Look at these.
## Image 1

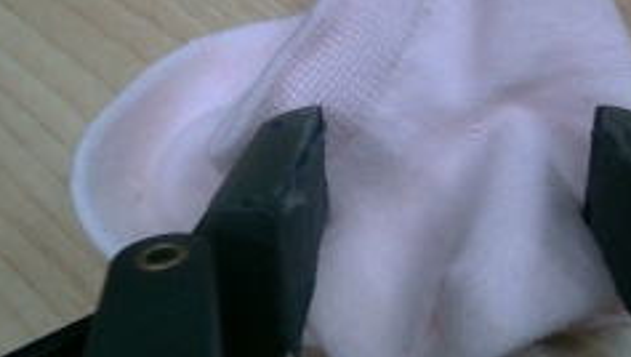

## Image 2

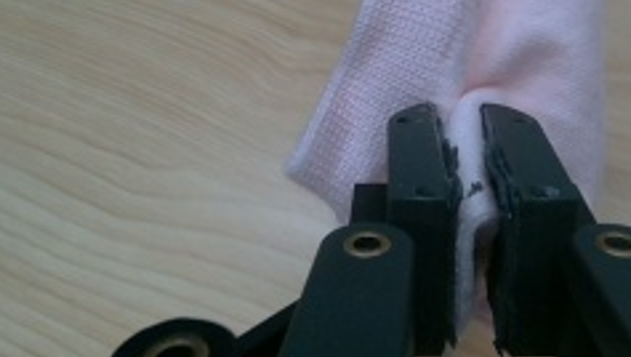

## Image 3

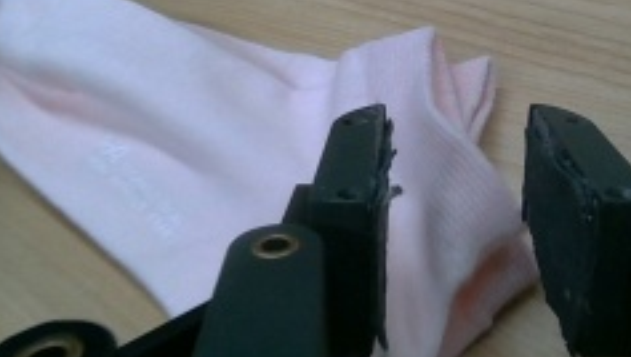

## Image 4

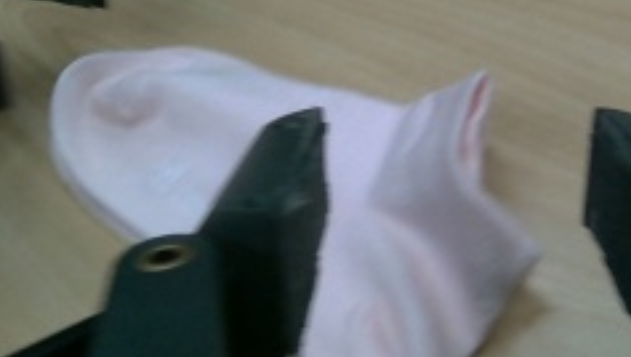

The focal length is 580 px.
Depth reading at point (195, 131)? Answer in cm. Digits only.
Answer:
21.7
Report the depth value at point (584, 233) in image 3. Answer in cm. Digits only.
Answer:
6.8
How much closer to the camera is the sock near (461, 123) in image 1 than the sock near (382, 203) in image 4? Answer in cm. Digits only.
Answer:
8.0
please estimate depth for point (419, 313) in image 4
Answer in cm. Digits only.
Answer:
15.0
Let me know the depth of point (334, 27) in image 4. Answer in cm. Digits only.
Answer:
24.3
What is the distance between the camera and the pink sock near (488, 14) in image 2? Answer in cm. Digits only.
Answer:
9.1
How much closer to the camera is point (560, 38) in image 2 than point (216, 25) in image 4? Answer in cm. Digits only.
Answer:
18.7
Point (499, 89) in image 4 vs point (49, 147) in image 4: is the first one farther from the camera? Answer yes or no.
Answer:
No
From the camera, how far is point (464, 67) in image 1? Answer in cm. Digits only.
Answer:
9.3
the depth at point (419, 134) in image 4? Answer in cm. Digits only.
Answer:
17.4
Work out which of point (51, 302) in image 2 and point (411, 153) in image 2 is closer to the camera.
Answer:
point (411, 153) in image 2
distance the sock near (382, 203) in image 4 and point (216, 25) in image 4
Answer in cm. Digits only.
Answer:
14.5
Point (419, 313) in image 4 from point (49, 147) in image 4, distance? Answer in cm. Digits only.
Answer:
17.8
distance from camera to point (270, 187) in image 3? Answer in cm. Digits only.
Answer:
14.7
